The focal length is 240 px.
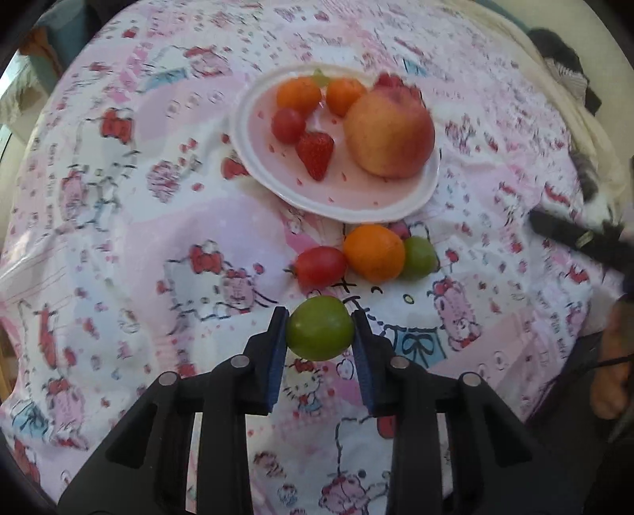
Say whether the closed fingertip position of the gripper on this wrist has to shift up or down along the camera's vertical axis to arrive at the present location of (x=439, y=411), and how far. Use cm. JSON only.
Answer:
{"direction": "down", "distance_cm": 1.8}

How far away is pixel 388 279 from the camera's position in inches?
6.31

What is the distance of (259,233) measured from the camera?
0.550 ft

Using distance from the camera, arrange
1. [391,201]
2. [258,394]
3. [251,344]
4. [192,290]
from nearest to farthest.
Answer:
[258,394] < [251,344] < [192,290] < [391,201]

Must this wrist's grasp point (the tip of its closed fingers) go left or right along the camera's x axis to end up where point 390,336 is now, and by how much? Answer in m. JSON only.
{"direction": "right", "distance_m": 0.050}

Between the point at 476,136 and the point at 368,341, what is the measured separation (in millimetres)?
311

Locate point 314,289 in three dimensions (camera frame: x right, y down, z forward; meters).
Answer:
(-0.002, 0.025, 0.168)

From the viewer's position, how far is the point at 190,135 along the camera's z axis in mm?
176

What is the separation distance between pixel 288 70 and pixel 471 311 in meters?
0.295

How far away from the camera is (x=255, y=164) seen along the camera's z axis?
0.554 ft

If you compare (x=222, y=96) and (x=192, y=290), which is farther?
(x=222, y=96)

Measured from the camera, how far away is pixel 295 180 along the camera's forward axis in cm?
19.4

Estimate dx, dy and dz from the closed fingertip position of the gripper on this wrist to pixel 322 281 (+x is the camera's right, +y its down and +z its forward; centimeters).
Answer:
(0.3, -1.7, 2.9)

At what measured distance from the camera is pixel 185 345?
0.455 ft

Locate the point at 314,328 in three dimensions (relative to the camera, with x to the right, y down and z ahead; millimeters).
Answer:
(-2, 32, 101)

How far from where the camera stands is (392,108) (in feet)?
0.507

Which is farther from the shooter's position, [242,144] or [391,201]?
[391,201]

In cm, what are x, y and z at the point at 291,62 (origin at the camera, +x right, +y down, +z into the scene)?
(-3.1, -22.3, 21.9)

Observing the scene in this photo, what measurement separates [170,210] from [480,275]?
266 mm

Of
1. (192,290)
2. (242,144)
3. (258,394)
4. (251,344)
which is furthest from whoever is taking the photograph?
(242,144)

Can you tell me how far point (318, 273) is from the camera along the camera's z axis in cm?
15.8

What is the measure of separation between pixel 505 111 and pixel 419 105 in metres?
0.300

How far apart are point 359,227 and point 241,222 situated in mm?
82

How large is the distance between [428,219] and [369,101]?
0.372 feet

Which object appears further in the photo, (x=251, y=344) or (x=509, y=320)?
(x=509, y=320)

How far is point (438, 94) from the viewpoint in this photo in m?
0.249

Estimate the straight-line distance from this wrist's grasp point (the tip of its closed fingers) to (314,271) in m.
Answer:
0.036
